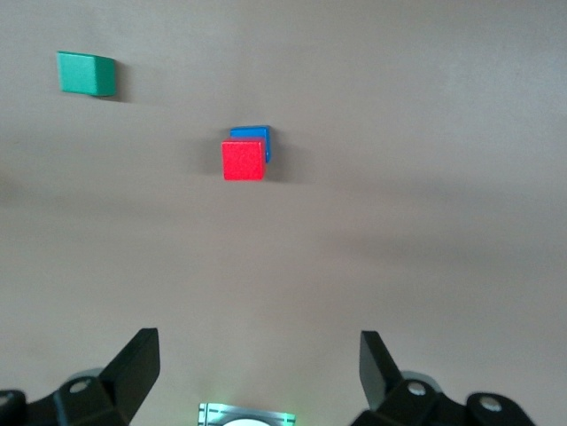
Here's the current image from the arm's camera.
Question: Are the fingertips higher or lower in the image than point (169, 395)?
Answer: higher

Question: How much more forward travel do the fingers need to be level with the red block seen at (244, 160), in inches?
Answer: 10.8 inches

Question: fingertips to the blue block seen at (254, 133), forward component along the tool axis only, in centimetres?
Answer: 31.9 centimetres

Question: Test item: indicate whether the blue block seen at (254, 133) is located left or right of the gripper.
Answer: left

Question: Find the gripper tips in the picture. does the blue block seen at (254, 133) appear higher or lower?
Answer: higher

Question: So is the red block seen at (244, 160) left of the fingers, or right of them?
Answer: left

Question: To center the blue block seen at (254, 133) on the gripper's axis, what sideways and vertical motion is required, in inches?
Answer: left: 1.1 inches; up: 5.2 inches

